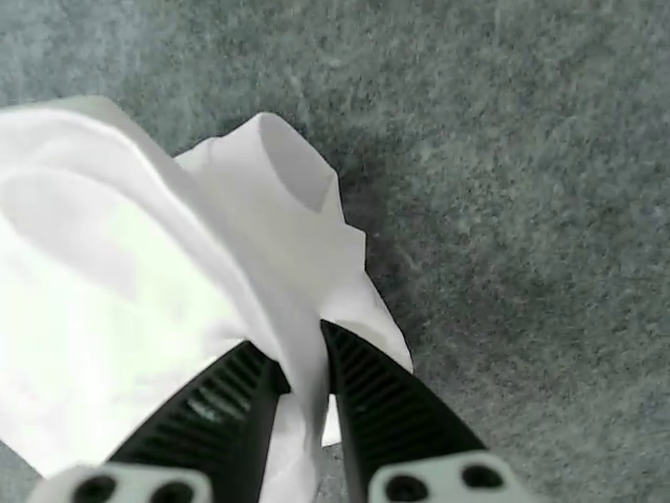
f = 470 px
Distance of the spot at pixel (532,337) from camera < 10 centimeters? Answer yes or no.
No
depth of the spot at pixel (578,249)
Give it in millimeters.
175 millimeters
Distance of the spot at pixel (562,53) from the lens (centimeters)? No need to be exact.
15 centimeters
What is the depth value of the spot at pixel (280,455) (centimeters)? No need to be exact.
12 centimeters
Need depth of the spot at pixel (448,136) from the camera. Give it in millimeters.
160 millimeters
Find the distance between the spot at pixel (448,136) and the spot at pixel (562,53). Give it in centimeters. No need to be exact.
4 centimeters
